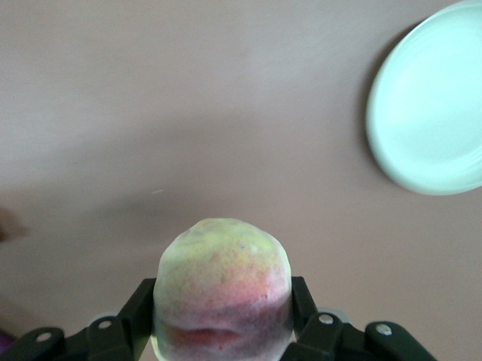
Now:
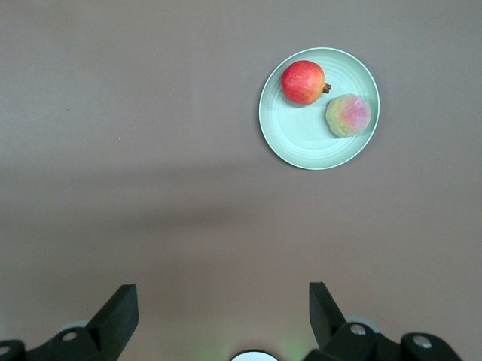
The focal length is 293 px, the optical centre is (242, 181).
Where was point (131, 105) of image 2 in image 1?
[166, 143]
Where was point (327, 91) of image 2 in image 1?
out of view
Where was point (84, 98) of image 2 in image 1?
[93, 144]
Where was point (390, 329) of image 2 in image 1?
out of view
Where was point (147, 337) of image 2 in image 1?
out of view
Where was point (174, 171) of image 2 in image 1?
hidden
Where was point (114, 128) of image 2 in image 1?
[147, 181]
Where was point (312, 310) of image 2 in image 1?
on the gripper
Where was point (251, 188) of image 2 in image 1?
[357, 228]
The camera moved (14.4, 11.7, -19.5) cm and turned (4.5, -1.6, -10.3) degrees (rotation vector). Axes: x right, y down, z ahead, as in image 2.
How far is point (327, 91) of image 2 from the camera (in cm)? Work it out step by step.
Match in image 1: out of view, so can't triangulate
Estimated depth: about 51.8 cm
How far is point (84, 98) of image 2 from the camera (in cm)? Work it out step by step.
Match in image 1: (93, 144)
Lens distortion: small
With the camera's turn undone = (93, 144) rotated by (-4.5, 1.6, 10.3) degrees = (111, 143)
Disparity in y = 143 - 98 = 45 px
Pixels from centre = 143 - 181 = -38 px
Depth = (focal length * move down - pixels from centre * move ahead) / disparity = (293 * 11.7 - (-38) * (-19.5)) / 45 = (3428.1 - 741) / 45 = 2687.1 / 45 = 59.7 cm
